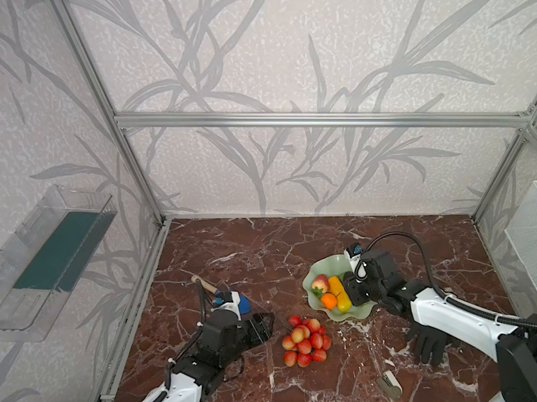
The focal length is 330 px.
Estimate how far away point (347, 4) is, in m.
0.768
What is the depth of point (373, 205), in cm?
125.1
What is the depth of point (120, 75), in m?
0.876
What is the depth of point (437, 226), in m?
1.220
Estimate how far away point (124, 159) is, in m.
1.036
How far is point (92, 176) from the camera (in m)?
0.903
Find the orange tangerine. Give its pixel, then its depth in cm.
(328, 300), 97.5 cm
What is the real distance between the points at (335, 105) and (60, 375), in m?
0.981
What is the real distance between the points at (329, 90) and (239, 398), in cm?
85.0
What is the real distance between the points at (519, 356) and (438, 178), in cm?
82.8
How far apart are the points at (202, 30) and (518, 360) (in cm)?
92.8
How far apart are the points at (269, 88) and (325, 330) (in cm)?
68.6
